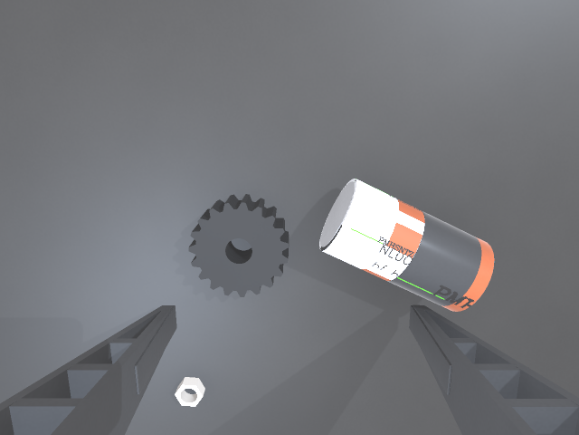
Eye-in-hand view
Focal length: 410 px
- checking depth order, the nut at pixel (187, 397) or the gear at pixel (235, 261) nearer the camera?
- Closer: the gear
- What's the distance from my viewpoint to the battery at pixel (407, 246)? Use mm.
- About 122 mm.
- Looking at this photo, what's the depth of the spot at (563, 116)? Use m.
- Somewhere near 0.137 m.
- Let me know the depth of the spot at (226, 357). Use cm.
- Close to 16.1 cm.
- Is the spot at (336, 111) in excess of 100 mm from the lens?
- Yes
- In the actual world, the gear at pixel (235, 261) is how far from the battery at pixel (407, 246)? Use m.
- Around 0.057 m.
